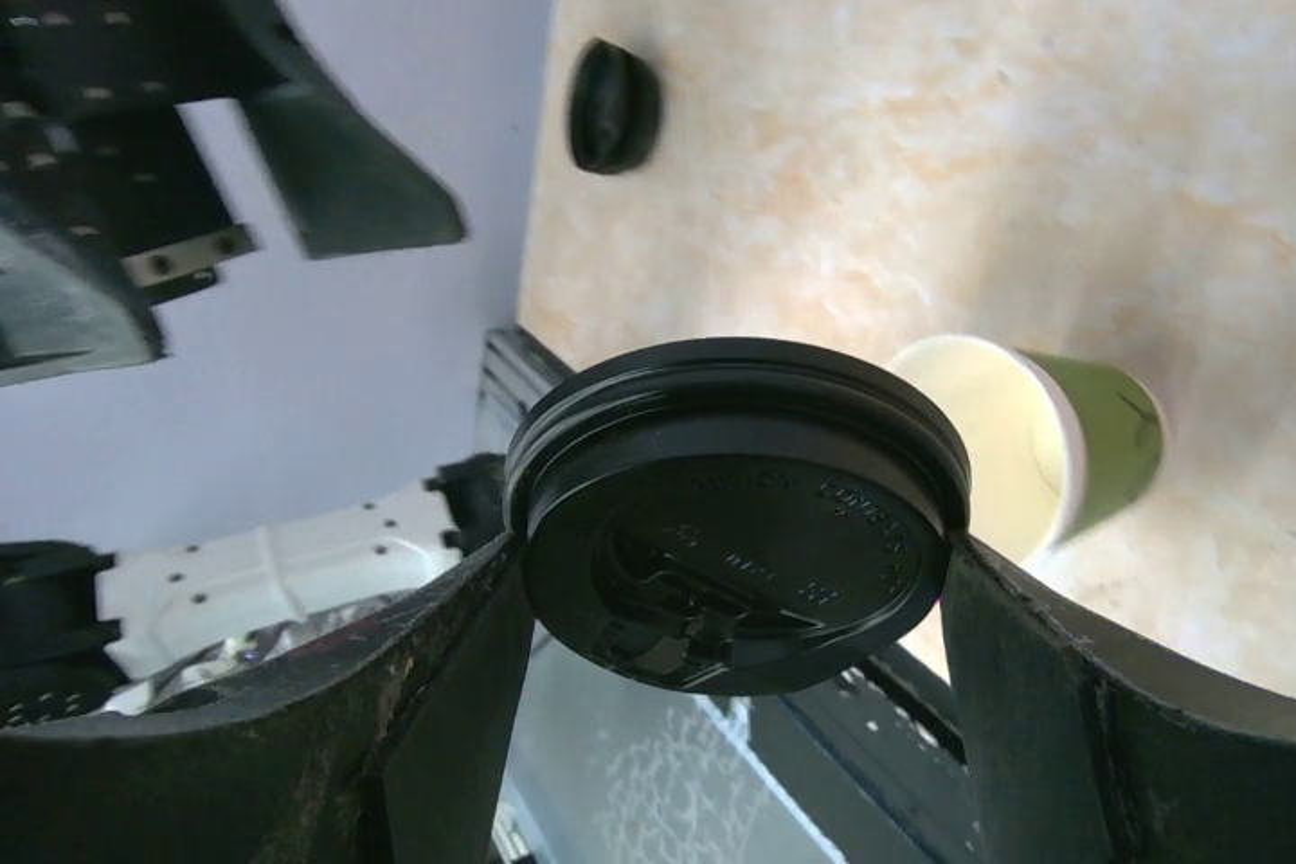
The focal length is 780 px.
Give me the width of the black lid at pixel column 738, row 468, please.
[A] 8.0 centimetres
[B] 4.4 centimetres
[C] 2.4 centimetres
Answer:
A
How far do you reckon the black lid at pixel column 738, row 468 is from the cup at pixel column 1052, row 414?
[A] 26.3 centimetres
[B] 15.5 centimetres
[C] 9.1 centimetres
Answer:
B
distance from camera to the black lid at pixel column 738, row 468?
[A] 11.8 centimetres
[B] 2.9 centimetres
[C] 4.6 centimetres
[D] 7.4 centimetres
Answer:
A
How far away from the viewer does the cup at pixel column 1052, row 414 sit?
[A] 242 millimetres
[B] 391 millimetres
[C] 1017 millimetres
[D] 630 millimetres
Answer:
A
